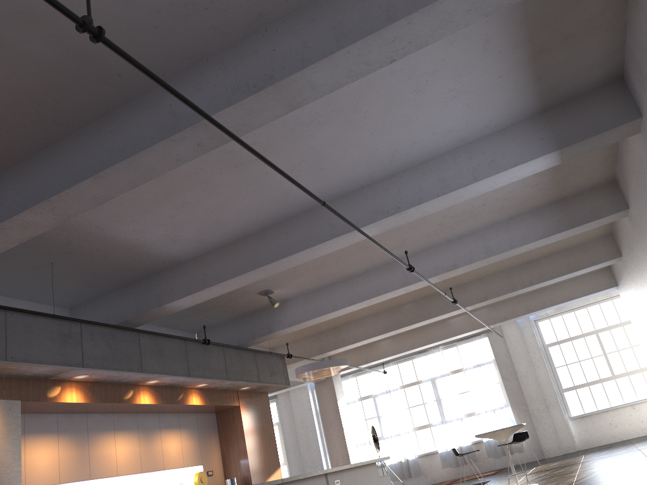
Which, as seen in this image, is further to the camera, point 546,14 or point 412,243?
point 412,243

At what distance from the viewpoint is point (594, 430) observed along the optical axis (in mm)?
15359

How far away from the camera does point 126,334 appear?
7673 millimetres

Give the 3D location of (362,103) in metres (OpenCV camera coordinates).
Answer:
(0.14, -1.42, 5.27)

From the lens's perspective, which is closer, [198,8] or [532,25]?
[198,8]

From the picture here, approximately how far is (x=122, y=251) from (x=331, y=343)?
22.0 feet

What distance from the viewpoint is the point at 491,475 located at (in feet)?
45.4

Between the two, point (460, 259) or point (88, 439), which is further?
point (460, 259)

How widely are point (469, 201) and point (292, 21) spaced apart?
4.53 m

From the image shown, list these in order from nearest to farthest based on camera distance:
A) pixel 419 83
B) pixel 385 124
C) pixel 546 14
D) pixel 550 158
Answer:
pixel 546 14 → pixel 419 83 → pixel 385 124 → pixel 550 158

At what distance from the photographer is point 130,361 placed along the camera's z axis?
298 inches

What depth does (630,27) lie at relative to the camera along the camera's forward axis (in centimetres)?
500

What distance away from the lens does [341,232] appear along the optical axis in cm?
677

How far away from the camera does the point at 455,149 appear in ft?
21.1

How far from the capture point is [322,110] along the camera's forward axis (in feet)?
17.1

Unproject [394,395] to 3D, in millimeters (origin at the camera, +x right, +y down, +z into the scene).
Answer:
(1492, 4418, 17612)

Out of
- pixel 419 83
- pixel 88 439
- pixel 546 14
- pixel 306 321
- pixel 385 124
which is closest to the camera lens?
pixel 546 14

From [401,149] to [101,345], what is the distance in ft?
14.9

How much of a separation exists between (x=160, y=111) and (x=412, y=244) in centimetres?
540

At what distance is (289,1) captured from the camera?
13.0 feet

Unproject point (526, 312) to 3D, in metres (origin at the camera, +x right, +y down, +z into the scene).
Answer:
(4.50, 1.44, 14.04)

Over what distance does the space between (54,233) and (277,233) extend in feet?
8.32

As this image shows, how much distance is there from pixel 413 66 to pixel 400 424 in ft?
46.7
